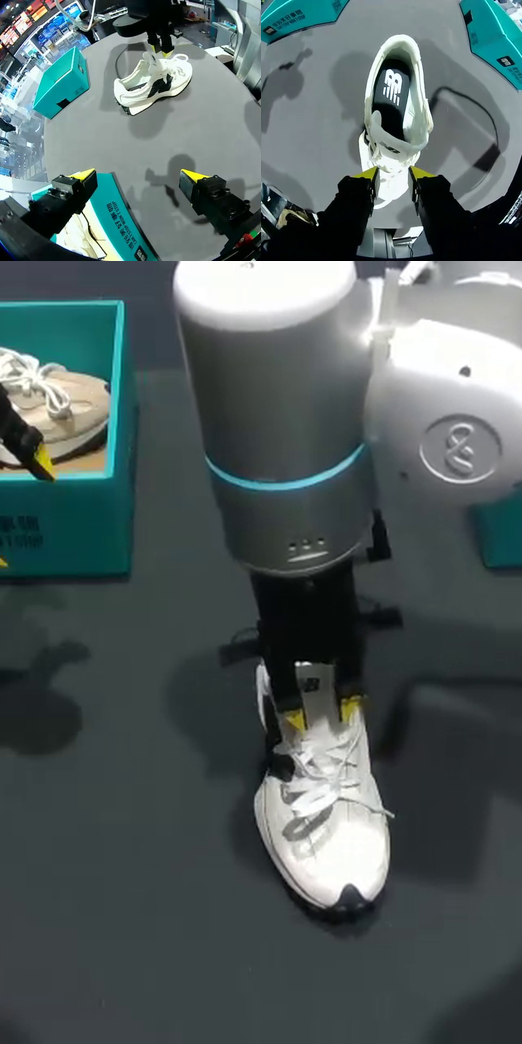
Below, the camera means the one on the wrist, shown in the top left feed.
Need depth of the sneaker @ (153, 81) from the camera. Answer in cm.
28.9 cm
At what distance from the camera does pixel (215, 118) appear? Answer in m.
0.281 m
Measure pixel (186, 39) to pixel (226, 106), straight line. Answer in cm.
47.8 cm
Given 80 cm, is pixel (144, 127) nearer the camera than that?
yes
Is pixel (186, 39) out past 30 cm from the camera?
yes
